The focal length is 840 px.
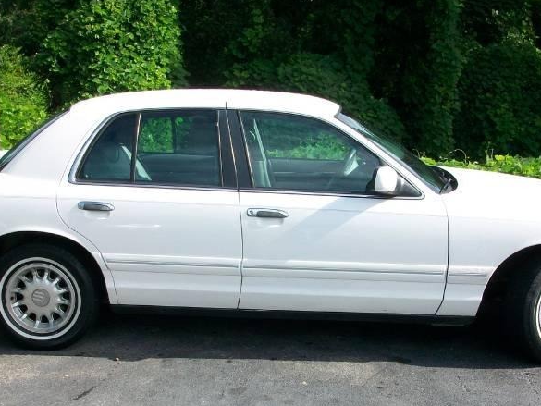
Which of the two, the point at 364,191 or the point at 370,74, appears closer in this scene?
the point at 364,191

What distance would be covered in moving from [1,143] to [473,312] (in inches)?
344

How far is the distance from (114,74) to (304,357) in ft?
24.8

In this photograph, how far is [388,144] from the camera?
563 centimetres

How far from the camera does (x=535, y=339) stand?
5.14 meters

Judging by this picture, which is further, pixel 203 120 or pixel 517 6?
pixel 517 6

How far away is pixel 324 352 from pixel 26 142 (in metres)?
2.33

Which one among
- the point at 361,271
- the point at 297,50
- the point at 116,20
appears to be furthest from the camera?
the point at 297,50

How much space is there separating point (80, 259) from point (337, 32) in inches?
402

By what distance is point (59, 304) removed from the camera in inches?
207

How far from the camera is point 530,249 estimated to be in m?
5.20

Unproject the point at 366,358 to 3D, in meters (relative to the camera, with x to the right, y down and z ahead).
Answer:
(0.61, 0.99, 5.30)

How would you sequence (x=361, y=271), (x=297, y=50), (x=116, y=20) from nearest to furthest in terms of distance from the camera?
(x=361, y=271)
(x=116, y=20)
(x=297, y=50)

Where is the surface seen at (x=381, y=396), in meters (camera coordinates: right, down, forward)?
(0.63, 1.09, 4.71)

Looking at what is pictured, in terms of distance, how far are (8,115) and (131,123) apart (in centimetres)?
774

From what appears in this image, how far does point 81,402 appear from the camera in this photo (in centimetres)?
452

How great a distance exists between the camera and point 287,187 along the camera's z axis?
5.20 metres

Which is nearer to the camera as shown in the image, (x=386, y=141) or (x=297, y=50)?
(x=386, y=141)

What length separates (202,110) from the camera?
5.35 m

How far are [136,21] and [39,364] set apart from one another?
26.4 feet

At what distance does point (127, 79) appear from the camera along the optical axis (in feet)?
39.3

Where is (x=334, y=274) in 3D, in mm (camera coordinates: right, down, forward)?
(388, 433, 5103)

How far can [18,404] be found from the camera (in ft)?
14.7
